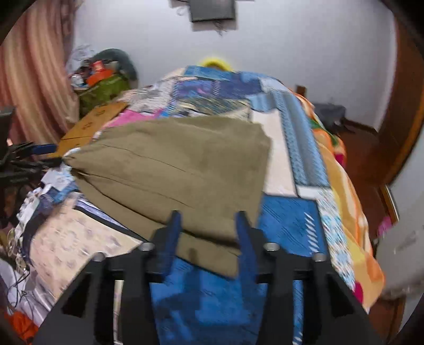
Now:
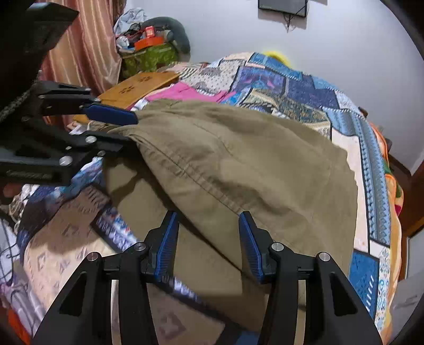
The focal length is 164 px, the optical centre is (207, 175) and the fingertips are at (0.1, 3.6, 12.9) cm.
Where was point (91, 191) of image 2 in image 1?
[73, 194]
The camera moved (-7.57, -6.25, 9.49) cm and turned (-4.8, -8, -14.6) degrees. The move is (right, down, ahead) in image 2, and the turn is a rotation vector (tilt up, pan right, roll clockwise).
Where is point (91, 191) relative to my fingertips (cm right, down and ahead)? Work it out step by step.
Same point in image 1: (73, 194)
Lens distortion: too large to triangulate
Depth ≈ 15.2 cm
Right of the camera ≈ -13.2 cm
Down from the camera ≈ 1.8 cm
From the fingertips = (right, down, depth) - fingertips = (-13.2, 1.8, 15.2) - (0.1, 3.6, 12.9) = (-13.3, -1.8, 2.3) cm
Between the fingers? no
